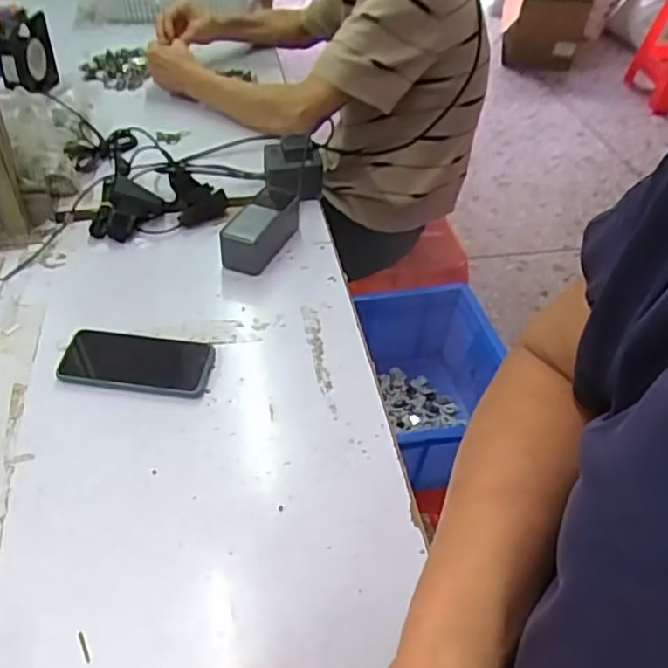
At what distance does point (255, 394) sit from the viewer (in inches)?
24.84

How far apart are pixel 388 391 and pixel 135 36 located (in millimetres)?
978

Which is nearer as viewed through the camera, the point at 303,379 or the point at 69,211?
the point at 303,379

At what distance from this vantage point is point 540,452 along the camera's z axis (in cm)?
32.1

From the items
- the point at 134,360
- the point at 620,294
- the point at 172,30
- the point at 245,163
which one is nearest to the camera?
the point at 620,294

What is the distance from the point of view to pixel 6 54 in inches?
40.33

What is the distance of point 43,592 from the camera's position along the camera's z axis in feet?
1.504

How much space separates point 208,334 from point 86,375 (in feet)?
0.467

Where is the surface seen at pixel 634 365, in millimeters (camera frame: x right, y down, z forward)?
(116, 15, 264)

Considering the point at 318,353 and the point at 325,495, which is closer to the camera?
the point at 325,495

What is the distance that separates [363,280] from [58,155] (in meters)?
0.666

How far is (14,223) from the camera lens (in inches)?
31.69

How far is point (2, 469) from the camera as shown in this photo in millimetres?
541

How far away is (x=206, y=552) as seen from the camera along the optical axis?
1.625 ft

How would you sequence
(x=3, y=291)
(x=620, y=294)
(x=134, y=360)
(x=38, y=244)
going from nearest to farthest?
(x=620, y=294) < (x=134, y=360) < (x=3, y=291) < (x=38, y=244)

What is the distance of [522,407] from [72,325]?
1.759ft

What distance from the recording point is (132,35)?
1.423 meters

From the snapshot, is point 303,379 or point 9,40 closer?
point 303,379

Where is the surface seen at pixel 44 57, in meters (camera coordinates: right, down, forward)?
(-0.490, -0.457, 1.071)

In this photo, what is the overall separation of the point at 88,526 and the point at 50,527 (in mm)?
35

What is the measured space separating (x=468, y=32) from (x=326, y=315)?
623 mm

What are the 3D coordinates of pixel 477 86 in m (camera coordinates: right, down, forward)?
(0.230, -0.402, 1.172)

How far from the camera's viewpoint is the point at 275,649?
44.1cm
